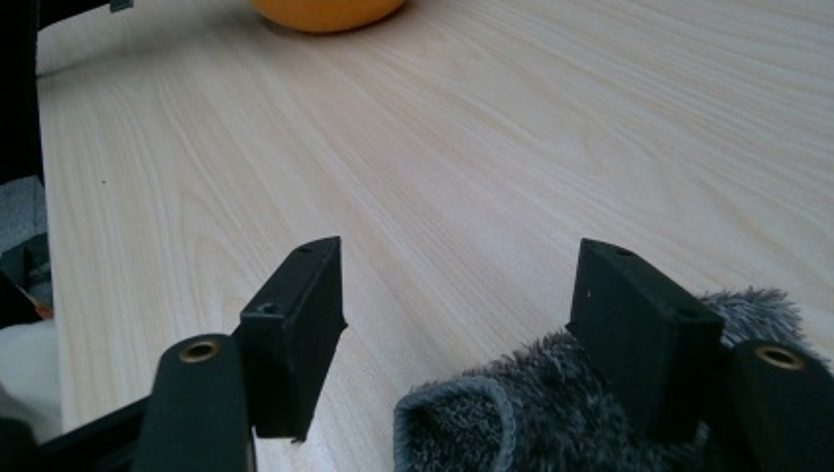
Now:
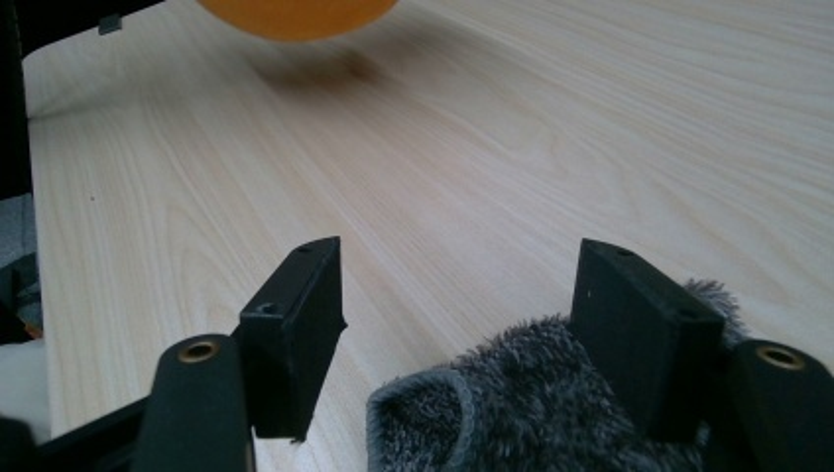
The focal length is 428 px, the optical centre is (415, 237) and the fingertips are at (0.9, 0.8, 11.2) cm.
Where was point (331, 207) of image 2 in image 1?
[351, 197]
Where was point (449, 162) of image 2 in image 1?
[475, 152]
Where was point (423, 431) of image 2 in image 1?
[453, 440]
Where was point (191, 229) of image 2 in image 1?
[206, 216]
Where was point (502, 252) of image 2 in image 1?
[534, 249]
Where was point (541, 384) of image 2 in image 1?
[583, 395]
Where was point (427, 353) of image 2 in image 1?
[455, 355]
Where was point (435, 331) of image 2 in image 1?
[463, 332]
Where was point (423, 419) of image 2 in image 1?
[455, 429]
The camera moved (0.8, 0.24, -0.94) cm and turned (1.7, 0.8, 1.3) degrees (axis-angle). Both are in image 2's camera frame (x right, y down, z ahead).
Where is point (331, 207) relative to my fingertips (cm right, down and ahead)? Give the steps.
Match in image 1: (351, 197)
Lens distortion: small
Corrected for the turn = (351, 197) rotated by (-1.7, -0.8, -1.3) degrees = (344, 211)
Disparity in x = 344 − 331 = 13 px
Pixels from centre = 344 − 415 = -71 px
Depth = (focal length × move right − pixels from centre × move ahead) ÷ disparity = (428 × 0.8 − (-71) × (-0.94)) ÷ 13 = (342.4 − 66.74) ÷ 13 = 275.66 ÷ 13 = 21.2 cm
Right of the camera = (x − centre x) × depth ÷ focal length = (331 − 415) × 21.2 ÷ 428 = -4.2 cm
Down from the camera = (y − centre y) × depth ÷ focal length = (207 − 237) × 21.2 ÷ 428 = -1.5 cm
From the fingertips = (right, down, depth) − fingertips = (-4.2, -1.5, 21.2) − (0.9, 0.8, 11.2) = (-5.1, -2.3, 10.0) cm
Is that point where the fingertips would close? no
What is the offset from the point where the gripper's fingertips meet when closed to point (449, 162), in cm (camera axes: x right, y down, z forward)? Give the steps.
Match in image 1: (475, 152)
Lens distortion: small
Corrected for the turn = (475, 152) rotated by (-1.7, -0.8, -1.3) degrees = (467, 164)
Disparity in x = 467 − 449 = 18 px
Pixels from centre = 467 − 415 = 52 px
Depth = (focal length × move right − pixels from centre × move ahead) ÷ disparity = (428 × 0.8 − 52 × (-0.94)) ÷ 18 = (342.4 − (-48.88)) ÷ 18 = 391.28 ÷ 18 = 21.7 cm
Right of the camera = (x − centre x) × depth ÷ focal length = (449 − 415) × 21.7 ÷ 428 = 1.7 cm
Down from the camera = (y − centre y) × depth ÷ focal length = (162 − 237) × 21.7 ÷ 428 = -3.8 cm
From the fingertips = (right, down, depth) − fingertips = (1.7, -3.8, 21.7) − (0.9, 0.8, 11.2) = (0.8, -4.6, 10.5) cm
Is that point where the fingertips would close? no
